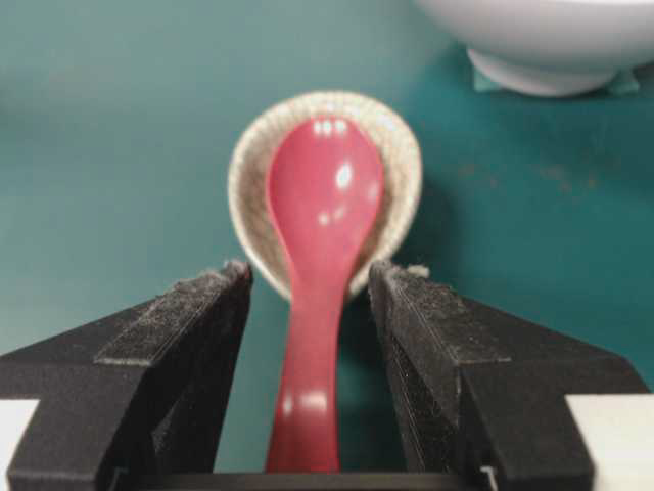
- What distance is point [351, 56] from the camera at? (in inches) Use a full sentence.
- Point [351, 56] lies at roughly 12.0 inches from the camera.
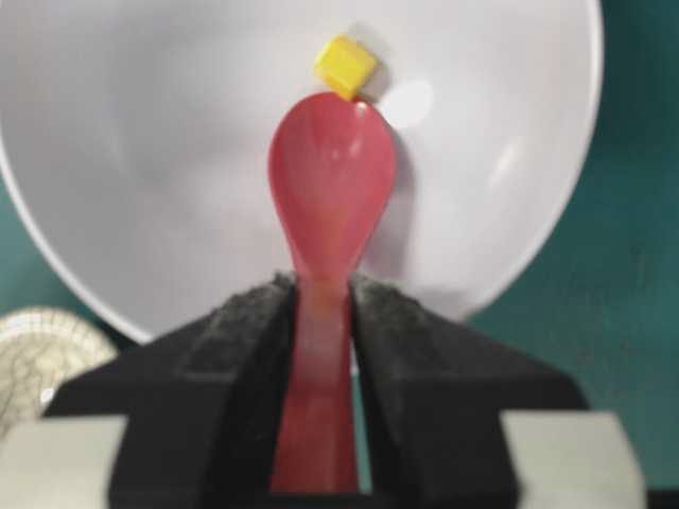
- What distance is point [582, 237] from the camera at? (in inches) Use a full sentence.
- Point [582, 237] lies at roughly 9.3 inches from the camera.
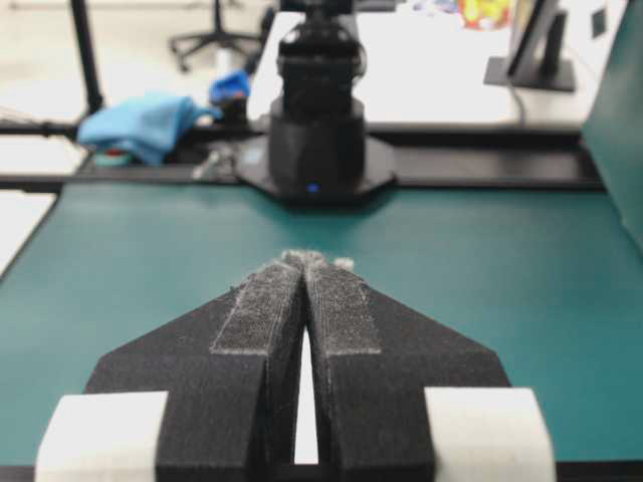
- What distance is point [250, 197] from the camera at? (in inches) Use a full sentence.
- Point [250, 197] lies at roughly 31.4 inches from the camera.
